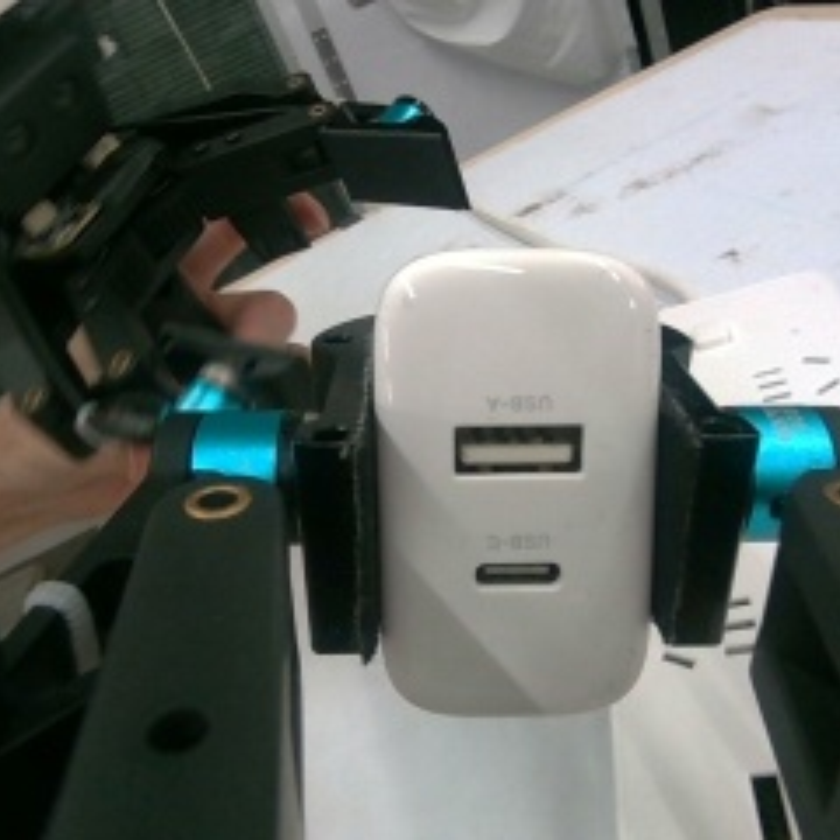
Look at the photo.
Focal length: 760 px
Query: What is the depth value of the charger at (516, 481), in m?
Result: 0.092 meters
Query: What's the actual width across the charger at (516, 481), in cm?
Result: 3.3 centimeters
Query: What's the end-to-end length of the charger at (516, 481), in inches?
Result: 2.3 inches
